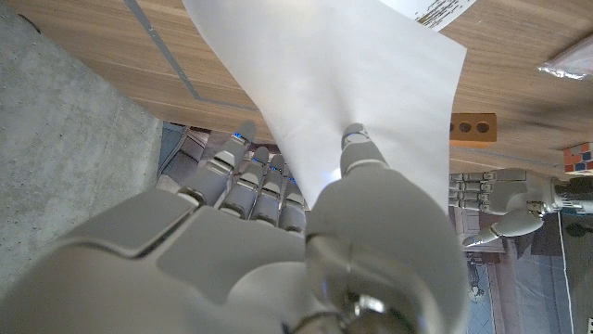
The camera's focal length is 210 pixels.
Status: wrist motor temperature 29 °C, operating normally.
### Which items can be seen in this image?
The image shows two grey robotic hands, a white sheet, an orange-brown block with dark holes, a multicoloured cube and some clear plastic.

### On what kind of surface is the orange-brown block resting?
A wood-grain tabletop.

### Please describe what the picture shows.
A grey robotic hand grips a white sheet between its thumb and fingers at a wood-grain table, while a second robotic hand is visible on the right.

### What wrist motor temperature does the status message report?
29 °C.

### Which is closest to the camera between the spot at pixel (113, 172) and the spot at pixel (155, 57)?
The spot at pixel (155, 57).

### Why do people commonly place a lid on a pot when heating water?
A lid retains heat and steam, which helps the water to boil sooner.

